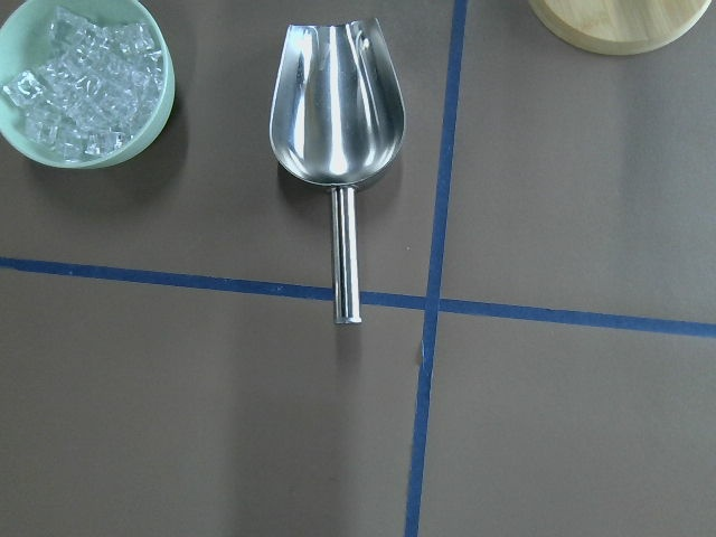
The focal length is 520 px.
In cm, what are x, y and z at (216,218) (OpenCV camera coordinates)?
(-11.3, -3.8, 40.8)

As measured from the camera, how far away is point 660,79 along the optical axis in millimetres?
393

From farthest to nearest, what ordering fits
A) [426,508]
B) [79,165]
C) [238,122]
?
[238,122] > [426,508] > [79,165]

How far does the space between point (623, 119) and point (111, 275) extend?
41.5 centimetres

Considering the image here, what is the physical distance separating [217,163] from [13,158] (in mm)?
170

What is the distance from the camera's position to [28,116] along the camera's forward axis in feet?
1.245

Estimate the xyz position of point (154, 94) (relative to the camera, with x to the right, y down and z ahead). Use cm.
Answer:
(-14.9, -12.6, 37.8)

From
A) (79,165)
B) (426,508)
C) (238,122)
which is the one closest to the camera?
(79,165)

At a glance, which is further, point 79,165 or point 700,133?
point 700,133

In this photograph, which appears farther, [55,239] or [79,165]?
[55,239]

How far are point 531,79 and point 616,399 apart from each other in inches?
9.81

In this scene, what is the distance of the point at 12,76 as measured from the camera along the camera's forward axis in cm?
38.0

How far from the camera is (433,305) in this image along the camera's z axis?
1.288 feet

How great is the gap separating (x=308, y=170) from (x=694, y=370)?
318 millimetres

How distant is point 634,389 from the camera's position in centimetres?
38.0

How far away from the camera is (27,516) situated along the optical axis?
0.402 m

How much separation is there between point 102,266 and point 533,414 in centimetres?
35.1

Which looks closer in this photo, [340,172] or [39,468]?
[340,172]

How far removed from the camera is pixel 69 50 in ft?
1.261

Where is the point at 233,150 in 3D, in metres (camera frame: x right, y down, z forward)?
(-0.100, -0.092, 0.410)

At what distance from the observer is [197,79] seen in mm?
415

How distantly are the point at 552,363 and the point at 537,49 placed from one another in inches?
9.45

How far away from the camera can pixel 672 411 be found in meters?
0.377
